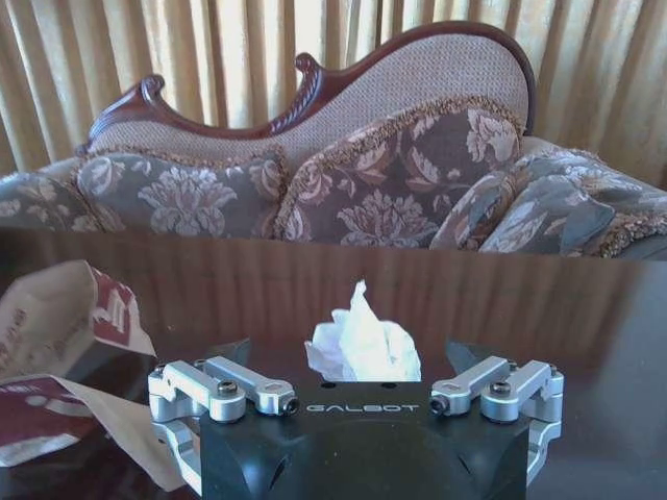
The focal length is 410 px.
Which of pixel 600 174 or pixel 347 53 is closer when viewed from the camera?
pixel 600 174

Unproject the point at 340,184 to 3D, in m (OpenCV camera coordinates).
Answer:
(0.035, -0.210, 1.265)

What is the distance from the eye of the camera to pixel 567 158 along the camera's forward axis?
3.688 ft

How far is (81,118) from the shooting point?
2.10m

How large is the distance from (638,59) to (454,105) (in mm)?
1282

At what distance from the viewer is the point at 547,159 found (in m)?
1.16

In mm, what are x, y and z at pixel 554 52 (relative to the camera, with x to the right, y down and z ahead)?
(1023, -908, 1832)

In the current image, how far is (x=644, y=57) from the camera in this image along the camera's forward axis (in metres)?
1.82

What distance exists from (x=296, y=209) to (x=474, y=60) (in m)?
0.76

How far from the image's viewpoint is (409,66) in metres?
1.36

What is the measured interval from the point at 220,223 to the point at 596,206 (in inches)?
40.94

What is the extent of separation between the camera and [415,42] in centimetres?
136.3

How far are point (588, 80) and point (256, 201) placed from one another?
166.1 cm

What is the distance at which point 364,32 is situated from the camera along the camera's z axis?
182.1cm

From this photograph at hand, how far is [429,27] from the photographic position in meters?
1.37

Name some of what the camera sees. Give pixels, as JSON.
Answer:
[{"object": "white paper wad", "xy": [362, 342]}, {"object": "wrapper", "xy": [63, 344]}]

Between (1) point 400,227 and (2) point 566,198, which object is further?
(1) point 400,227

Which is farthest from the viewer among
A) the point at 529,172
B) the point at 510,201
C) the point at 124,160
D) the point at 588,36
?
the point at 588,36
